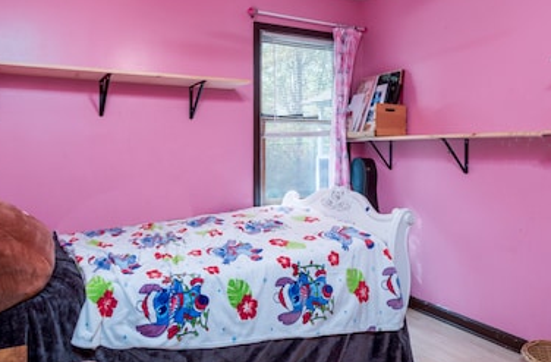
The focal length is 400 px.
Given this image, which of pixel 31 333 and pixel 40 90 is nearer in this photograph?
pixel 31 333

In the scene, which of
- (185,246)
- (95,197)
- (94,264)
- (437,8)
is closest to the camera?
(94,264)

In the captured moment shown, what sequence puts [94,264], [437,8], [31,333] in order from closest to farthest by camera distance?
[31,333] → [94,264] → [437,8]

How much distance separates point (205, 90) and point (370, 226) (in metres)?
1.46

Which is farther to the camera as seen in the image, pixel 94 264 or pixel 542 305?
pixel 542 305

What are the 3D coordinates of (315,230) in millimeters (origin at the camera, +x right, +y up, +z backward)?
(205, -274, -2370)

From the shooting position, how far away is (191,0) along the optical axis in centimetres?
273

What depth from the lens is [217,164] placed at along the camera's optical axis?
2951mm

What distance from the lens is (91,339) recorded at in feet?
4.98

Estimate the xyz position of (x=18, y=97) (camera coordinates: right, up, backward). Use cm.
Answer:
(-155, 50, -216)

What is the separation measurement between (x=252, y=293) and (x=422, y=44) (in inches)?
91.7

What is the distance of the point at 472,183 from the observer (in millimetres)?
2900

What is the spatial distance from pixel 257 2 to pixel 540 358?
2.85 metres

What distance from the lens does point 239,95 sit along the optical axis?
302 centimetres

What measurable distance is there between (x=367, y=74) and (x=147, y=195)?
220 cm

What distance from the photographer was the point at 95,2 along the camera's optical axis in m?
2.36

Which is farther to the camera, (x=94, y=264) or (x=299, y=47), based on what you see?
(x=299, y=47)

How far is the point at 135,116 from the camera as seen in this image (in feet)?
8.43

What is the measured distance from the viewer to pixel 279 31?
10.3 ft

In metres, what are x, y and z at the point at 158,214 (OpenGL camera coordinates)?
(-0.83, -0.23, -2.71)

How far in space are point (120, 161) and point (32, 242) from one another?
3.76 ft

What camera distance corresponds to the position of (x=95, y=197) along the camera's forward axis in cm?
246

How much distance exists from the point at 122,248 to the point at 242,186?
1247 millimetres
